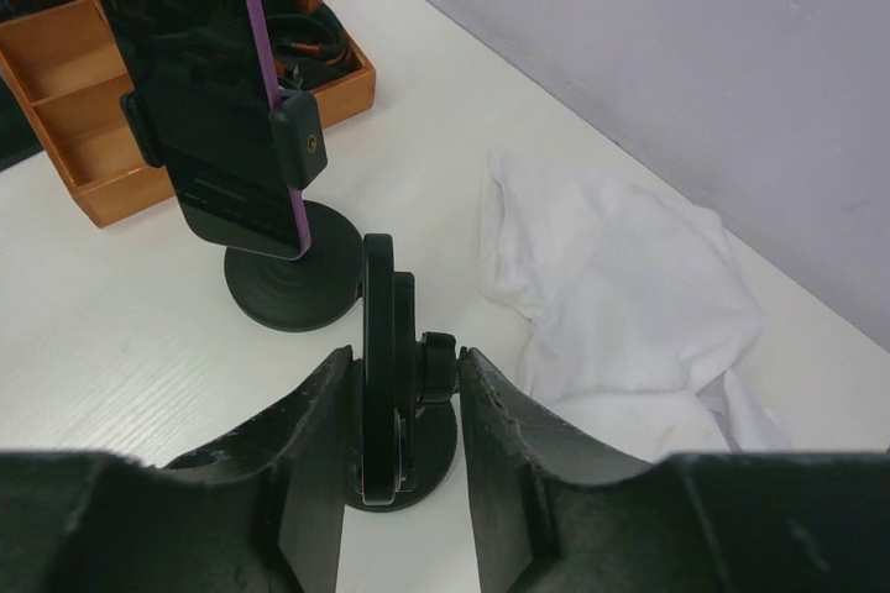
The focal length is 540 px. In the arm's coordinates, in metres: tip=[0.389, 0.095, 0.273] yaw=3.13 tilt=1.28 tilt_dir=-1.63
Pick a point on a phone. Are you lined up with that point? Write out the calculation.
Phone: at (194, 42)
Spot straight below the gripper: (407, 358)
Error right in the image: about -0.078 m
Error up in the image: about 0.124 m
Image right, in the arm's axes = (cos(yaw), sin(yaw)) = (cos(3.13), sin(3.13)) = (-1.000, 0.012)
Image up, in the arm's axes = (-sin(yaw), cos(yaw)) = (-0.012, -1.000)
Move = error right * image right + error up * image up = -0.078 * (-1.000, 0.012) + 0.124 * (-0.012, -1.000) = (0.077, -0.125) m
New position = tip + move = (0.389, 0.095) + (0.077, -0.125) = (0.466, -0.030) m
Length of the move = sqrt(0.077^2 + (-0.125)^2) = 0.147 m
Lined up (within 0.02 m)? 0.147 >= 0.02, so no
